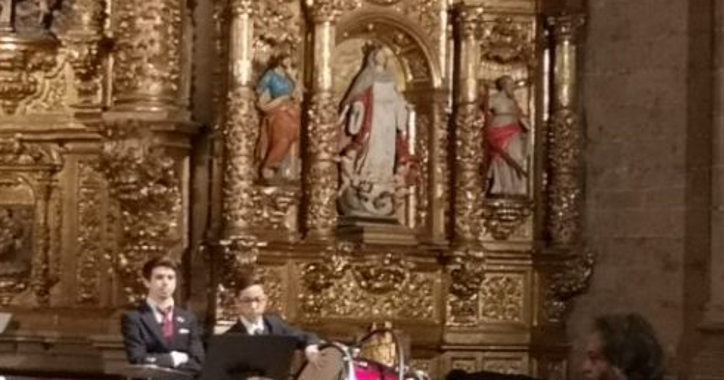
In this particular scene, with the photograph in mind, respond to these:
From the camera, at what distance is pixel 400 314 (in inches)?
744

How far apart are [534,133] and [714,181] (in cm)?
178

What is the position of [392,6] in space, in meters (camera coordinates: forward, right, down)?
(18.97, 0.23, -1.39)

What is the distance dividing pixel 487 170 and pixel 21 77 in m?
3.65

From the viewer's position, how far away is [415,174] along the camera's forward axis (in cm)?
1914

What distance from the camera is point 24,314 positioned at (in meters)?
18.4

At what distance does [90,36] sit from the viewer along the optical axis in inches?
725

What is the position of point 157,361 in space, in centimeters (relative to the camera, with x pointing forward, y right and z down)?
(1415, -115, 97)

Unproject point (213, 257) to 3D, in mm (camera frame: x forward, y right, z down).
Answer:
(18076, -1071, 483)

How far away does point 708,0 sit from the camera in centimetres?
1856

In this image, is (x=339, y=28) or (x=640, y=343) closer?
(x=640, y=343)

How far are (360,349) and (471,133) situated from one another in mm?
3272

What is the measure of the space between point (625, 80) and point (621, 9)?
1.79 ft

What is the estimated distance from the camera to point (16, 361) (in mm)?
18074

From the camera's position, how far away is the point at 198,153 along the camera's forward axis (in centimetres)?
1834

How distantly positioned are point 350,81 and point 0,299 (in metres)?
3.10

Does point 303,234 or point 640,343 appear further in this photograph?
point 303,234

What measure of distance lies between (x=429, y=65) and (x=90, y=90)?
2.61 metres

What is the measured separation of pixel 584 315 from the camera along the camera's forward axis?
19401mm

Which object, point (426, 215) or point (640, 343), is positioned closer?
point (640, 343)

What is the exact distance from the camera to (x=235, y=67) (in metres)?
18.1
